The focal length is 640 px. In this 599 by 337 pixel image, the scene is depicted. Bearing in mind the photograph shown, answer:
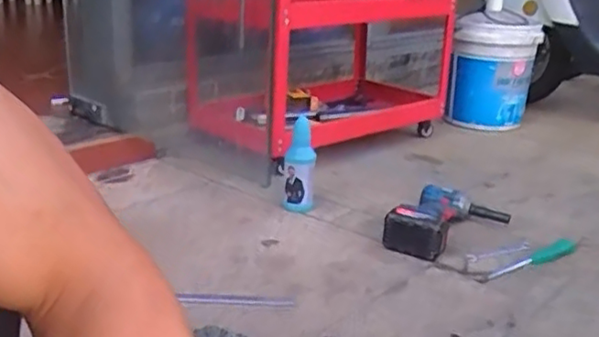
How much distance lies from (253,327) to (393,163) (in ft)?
2.775

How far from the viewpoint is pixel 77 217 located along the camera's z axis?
0.324 metres

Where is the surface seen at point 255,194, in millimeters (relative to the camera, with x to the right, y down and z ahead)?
(-98, 57, 1412)

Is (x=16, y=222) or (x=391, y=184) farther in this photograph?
(x=391, y=184)

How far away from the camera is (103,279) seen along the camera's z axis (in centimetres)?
32.2

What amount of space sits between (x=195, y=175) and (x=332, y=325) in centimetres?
66.5

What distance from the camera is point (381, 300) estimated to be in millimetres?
1067

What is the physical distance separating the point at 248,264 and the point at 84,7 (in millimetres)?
838

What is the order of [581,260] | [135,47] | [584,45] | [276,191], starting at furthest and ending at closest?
[584,45], [135,47], [276,191], [581,260]

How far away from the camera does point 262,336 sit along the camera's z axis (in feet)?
3.091

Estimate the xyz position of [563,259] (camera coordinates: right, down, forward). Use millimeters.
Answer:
(480, 165, 1165)

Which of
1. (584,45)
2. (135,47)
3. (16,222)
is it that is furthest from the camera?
(584,45)

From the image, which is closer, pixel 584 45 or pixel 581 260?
pixel 581 260

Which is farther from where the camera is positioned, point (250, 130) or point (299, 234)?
point (250, 130)

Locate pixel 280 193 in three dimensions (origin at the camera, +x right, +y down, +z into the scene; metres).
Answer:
(-0.040, 0.054, 1.376)

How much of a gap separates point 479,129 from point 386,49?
493mm

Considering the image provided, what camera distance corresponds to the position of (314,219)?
1.331 m

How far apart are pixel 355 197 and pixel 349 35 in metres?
0.815

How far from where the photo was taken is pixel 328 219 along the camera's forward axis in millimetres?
1330

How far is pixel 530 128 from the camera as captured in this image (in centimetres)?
198.8

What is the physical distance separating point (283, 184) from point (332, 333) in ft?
1.558

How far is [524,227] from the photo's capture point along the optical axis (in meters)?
1.311

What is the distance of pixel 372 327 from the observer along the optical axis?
982mm
